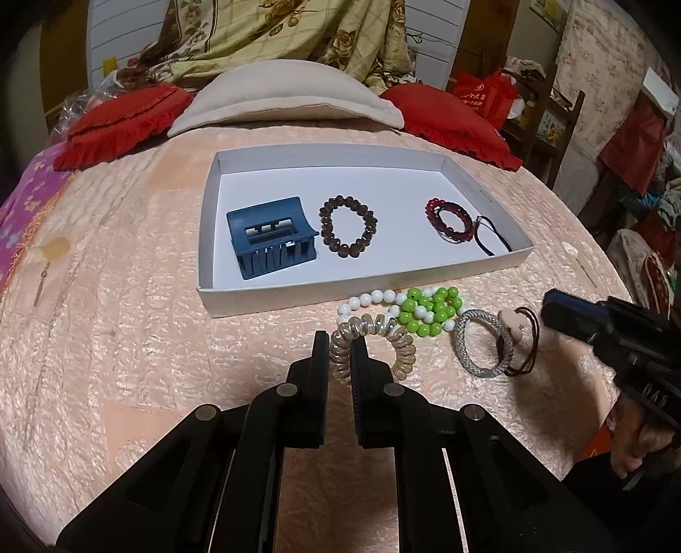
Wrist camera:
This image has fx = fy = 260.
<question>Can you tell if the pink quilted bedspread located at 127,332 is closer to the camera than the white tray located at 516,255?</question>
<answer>Yes</answer>
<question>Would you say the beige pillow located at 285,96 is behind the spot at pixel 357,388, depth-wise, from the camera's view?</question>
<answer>Yes</answer>
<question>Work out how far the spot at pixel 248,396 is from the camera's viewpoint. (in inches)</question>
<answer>5.5 in</answer>
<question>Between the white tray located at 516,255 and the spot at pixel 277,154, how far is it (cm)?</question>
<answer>29.8 cm</answer>
